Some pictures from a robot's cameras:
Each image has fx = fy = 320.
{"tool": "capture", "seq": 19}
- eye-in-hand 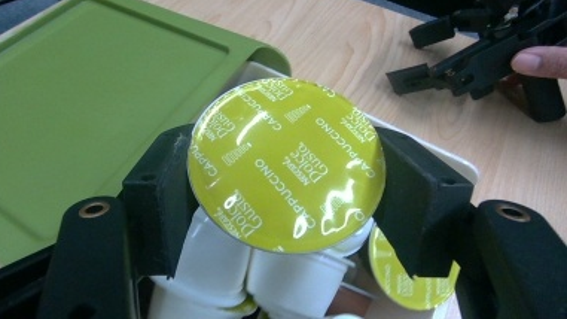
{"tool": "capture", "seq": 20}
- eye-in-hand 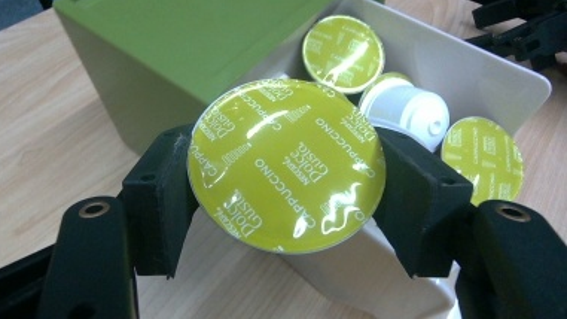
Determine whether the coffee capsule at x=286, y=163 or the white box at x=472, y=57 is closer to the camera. the coffee capsule
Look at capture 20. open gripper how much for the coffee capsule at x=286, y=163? 5.0 cm
